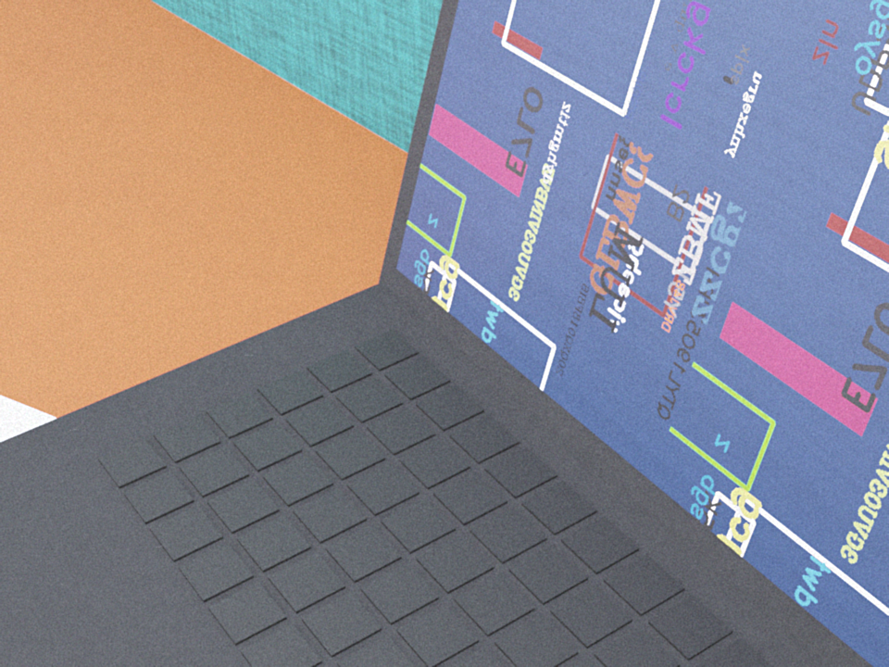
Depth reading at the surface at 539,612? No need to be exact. roughly 15in
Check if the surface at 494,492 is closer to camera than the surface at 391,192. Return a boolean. true
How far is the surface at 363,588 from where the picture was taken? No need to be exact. roughly 15in
